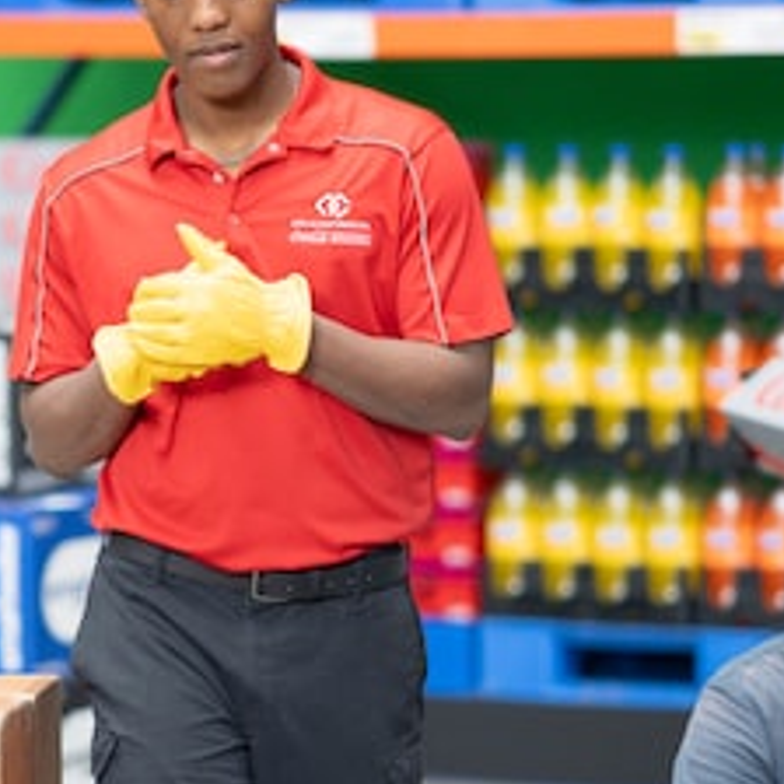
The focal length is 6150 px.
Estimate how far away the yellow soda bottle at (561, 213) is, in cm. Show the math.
Opposite edges: (564, 149), (564, 293)
Real span: about 33.2 cm
Span in pixels = 293 - 149 = 144 px
Depth = focal length * real span / span in pixels = 6150 * 33.2 / 144 = 1417.9 cm
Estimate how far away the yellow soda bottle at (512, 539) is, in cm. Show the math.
Opposite edges: (512, 475), (512, 603)
Real span: about 30.1 cm
Span in pixels = 603 - 475 = 128 px
Depth = focal length * real span / span in pixels = 6150 * 30.1 / 128 = 1446.2 cm
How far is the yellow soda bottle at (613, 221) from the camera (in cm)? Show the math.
Opposite edges: (616, 149), (616, 294)
Real span: about 33.1 cm
Span in pixels = 294 - 149 = 145 px
Depth = focal length * real span / span in pixels = 6150 * 33.1 / 145 = 1403.9 cm
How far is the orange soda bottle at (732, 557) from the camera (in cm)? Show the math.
Opposite edges: (731, 483), (725, 616)
Real span: about 30.3 cm
Span in pixels = sqrt((731 - 725)^2 + (616 - 483)^2) = 133 px
Depth = focal length * real span / span in pixels = 6150 * 30.3 / 133 = 1401.1 cm
